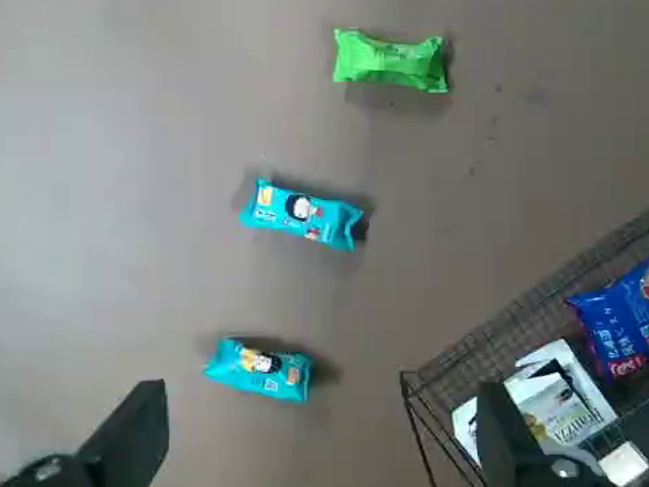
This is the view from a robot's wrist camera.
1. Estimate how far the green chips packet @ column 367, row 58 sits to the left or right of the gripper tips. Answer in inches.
Right by 0.8 inches.
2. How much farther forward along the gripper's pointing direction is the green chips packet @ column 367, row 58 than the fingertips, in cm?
41.3 centimeters.
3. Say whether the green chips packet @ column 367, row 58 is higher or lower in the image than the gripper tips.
Higher.
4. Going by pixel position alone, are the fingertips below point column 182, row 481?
No.
